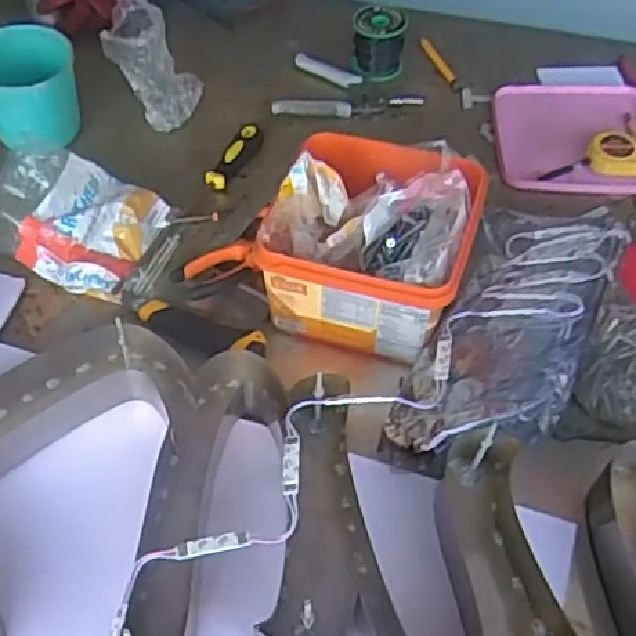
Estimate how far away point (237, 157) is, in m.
0.931
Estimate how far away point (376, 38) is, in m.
0.999
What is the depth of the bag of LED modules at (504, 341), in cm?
72.3
